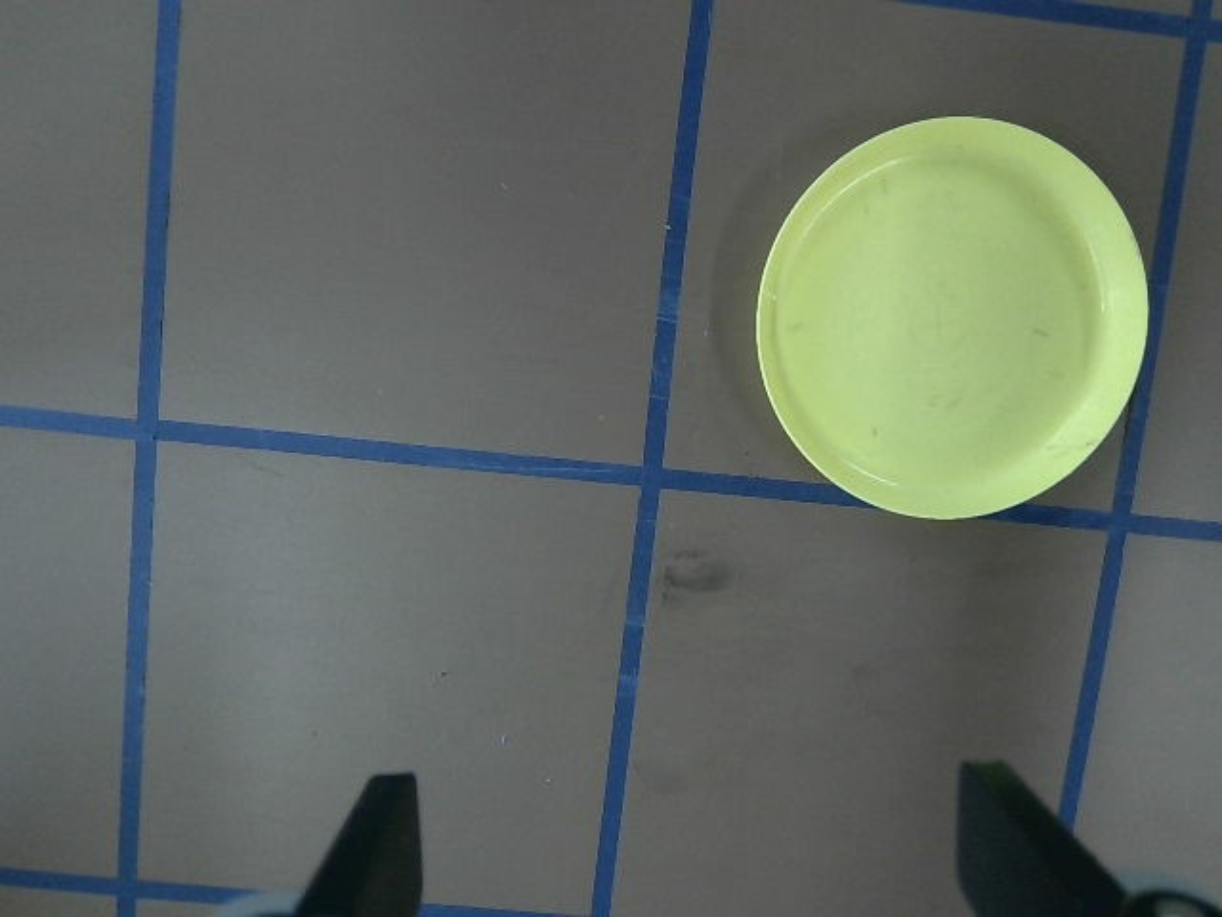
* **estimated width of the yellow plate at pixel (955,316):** 0.187 m
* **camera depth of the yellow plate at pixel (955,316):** 0.426 m
